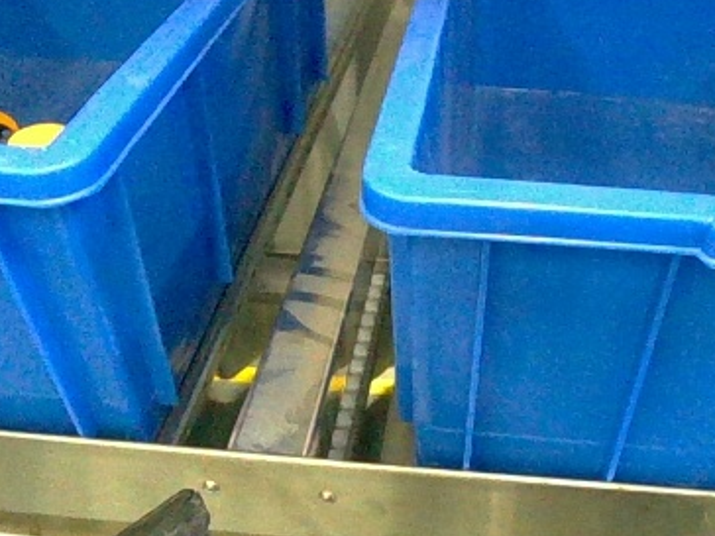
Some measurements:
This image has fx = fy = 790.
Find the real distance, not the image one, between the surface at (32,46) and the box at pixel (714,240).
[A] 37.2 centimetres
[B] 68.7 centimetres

[B] 68.7 centimetres

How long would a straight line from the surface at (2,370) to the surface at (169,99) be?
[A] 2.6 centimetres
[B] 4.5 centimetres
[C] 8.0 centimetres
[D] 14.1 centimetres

[D] 14.1 centimetres

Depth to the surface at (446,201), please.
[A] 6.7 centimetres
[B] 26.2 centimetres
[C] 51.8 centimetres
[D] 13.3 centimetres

[B] 26.2 centimetres

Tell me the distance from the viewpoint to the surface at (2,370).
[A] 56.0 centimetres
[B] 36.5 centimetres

[B] 36.5 centimetres

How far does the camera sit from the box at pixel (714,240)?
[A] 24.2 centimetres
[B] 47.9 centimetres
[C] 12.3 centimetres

[A] 24.2 centimetres

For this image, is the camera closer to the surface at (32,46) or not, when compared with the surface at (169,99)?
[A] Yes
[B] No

[B] No

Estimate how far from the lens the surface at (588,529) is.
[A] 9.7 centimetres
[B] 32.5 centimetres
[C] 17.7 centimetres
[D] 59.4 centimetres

[B] 32.5 centimetres

